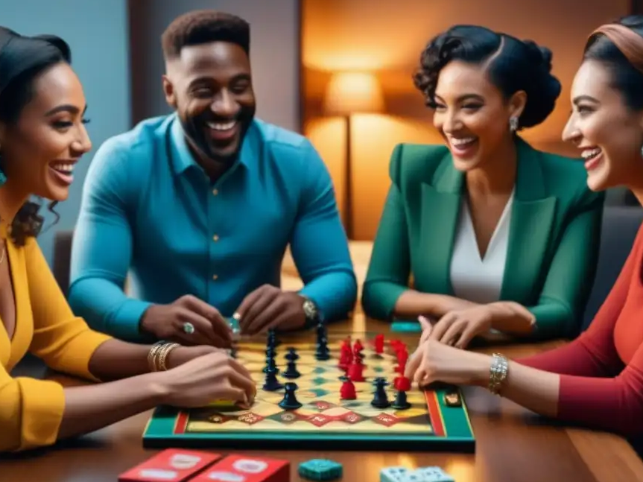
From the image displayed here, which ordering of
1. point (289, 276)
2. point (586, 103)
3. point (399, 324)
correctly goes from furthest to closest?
point (289, 276) > point (399, 324) > point (586, 103)

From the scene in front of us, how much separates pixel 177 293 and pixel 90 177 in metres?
0.37

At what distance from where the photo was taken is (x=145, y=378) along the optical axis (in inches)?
56.9

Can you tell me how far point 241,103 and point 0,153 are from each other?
83cm

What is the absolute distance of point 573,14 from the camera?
4522mm

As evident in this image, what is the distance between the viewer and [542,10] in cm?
453

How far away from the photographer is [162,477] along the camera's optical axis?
114cm

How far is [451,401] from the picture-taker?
1526mm

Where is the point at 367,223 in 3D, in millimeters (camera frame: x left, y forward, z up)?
(-228, 4701, 85)

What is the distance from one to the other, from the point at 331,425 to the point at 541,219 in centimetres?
107

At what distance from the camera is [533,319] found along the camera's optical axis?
2.07 meters

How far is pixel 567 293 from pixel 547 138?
2.51 meters

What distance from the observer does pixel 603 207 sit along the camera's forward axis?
93.7 inches

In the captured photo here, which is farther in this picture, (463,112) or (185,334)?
(463,112)

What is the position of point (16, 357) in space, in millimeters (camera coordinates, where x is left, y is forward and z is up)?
(534, 1647, -204)

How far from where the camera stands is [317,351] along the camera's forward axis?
190 centimetres

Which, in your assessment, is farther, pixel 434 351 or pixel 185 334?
pixel 185 334

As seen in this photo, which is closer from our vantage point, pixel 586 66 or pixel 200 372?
pixel 200 372

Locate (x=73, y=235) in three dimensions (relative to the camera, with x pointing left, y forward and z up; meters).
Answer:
(0.74, 2.81, 0.02)

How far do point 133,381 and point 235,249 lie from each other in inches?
38.0

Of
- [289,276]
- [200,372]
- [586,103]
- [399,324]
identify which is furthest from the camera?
[289,276]

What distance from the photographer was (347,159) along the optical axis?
4689 mm

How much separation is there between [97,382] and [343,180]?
119 inches
